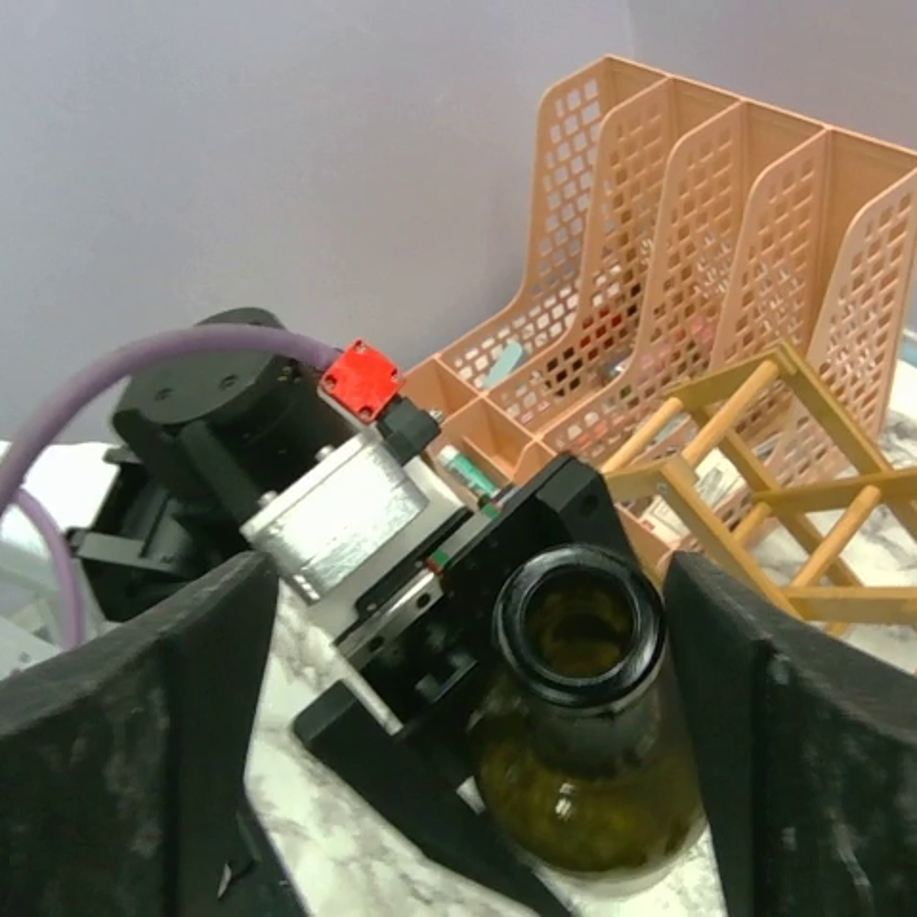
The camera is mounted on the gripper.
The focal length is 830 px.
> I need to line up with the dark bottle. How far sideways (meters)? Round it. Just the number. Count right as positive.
+0.02
